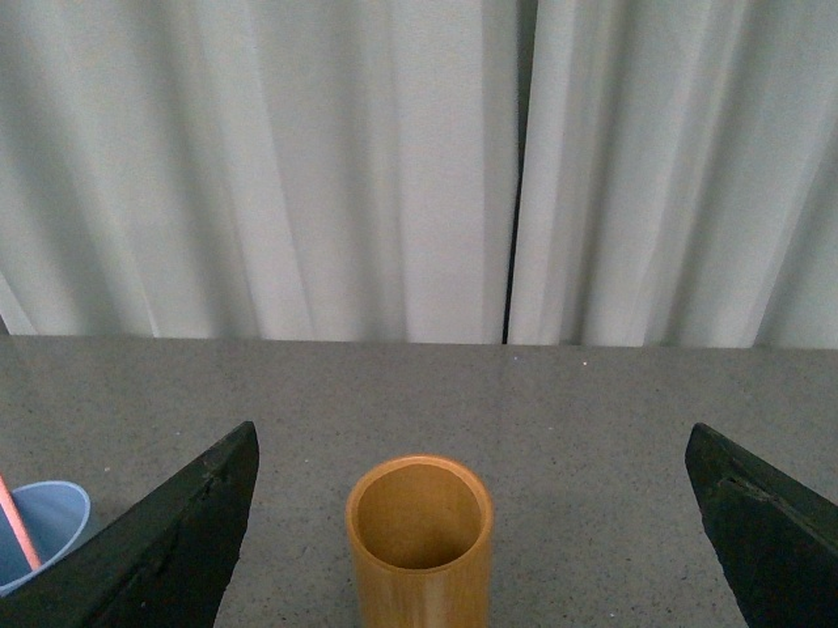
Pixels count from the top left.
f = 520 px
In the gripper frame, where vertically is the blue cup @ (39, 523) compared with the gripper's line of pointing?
down: 21.2 cm
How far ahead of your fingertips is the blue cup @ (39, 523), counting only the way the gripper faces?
roughly 14.7 cm
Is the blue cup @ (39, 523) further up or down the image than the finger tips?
down
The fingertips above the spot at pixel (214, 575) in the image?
yes
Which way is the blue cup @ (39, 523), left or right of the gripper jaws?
left
